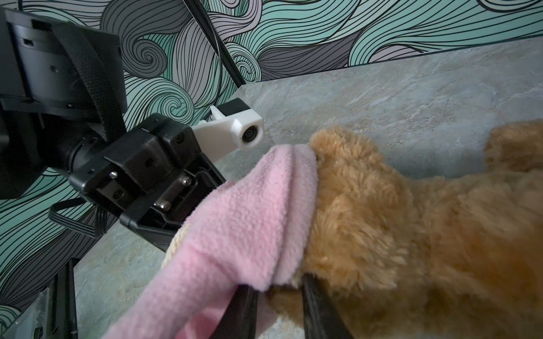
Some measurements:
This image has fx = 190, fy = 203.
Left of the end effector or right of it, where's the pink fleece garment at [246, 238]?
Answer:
left
